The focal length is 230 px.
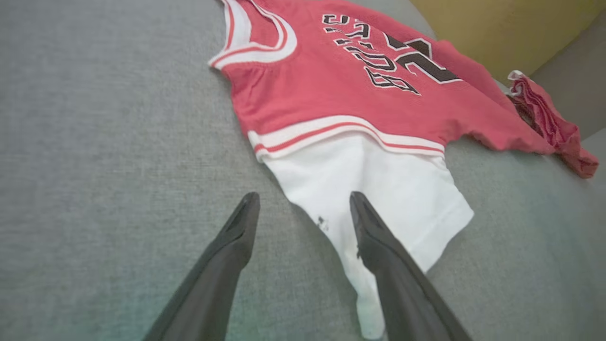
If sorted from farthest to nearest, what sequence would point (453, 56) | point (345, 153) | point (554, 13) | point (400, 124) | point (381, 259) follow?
point (554, 13) → point (453, 56) → point (400, 124) → point (345, 153) → point (381, 259)

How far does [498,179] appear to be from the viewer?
0.780 feet

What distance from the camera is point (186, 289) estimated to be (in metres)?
0.066

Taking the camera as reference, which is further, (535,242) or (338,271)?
(535,242)

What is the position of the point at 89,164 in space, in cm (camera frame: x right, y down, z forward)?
(-10.3, -0.8, 10.7)

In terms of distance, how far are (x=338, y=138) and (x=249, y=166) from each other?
0.059 metres

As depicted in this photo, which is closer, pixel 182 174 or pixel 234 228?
pixel 234 228

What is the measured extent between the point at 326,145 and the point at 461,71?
0.268m

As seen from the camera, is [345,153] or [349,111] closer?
[345,153]

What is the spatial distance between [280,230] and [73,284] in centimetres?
8.8

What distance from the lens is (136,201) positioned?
0.106 meters

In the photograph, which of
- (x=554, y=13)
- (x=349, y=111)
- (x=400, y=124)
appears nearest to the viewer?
(x=349, y=111)

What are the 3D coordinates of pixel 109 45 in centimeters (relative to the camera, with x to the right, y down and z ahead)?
(-13.1, -9.2, 14.9)

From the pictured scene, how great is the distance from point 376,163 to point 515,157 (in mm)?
249

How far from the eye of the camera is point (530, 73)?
70.4 centimetres

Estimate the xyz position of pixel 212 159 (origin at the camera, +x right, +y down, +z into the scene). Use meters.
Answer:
(-0.051, -0.012, 0.130)

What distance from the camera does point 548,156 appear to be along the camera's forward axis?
33.2cm

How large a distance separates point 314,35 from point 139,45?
0.156 metres

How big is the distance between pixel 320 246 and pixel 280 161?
0.055m

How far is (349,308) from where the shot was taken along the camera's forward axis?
0.123m

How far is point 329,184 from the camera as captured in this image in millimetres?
133

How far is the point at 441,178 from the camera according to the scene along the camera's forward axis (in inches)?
6.78

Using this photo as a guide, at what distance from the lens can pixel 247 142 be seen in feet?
0.475
